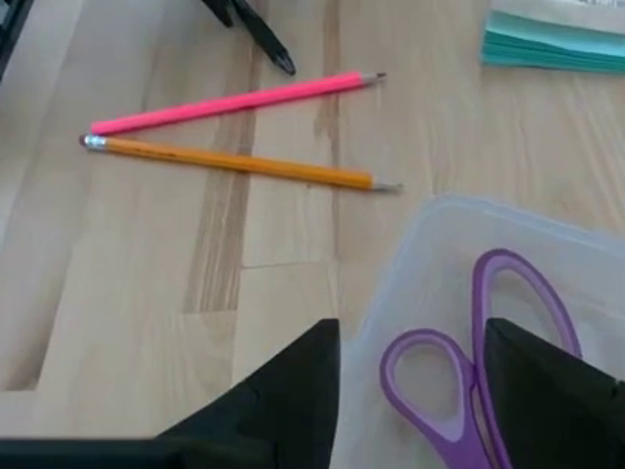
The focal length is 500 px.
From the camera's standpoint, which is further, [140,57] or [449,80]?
[140,57]

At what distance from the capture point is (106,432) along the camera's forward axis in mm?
221

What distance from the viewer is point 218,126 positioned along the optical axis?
290 mm

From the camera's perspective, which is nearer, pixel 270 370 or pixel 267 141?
pixel 270 370

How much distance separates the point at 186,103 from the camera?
30.6 centimetres

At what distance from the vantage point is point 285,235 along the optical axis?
0.805ft

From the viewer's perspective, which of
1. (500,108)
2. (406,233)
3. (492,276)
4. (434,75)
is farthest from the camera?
(434,75)

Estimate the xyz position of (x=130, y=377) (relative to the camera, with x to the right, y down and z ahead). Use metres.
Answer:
(-0.081, 0.065, 0.231)

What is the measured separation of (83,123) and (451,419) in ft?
0.893

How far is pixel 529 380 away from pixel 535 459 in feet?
0.042

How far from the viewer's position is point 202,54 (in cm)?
32.3

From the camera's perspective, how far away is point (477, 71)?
265mm

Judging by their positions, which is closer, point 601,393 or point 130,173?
point 601,393

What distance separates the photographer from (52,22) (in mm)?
377

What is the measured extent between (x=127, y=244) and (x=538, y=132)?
216 mm

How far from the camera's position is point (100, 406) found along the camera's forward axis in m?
0.228

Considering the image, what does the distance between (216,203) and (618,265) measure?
194 millimetres

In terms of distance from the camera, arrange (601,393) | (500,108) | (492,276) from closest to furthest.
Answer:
(601,393)
(492,276)
(500,108)

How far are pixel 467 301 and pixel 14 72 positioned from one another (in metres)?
0.336

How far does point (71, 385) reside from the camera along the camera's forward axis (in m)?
0.236

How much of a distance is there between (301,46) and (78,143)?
0.144m

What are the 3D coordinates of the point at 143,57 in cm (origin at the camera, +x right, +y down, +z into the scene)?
(-10.7, -11.4, 33.5)

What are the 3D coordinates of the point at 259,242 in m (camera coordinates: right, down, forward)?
(-0.025, 0.004, 0.247)
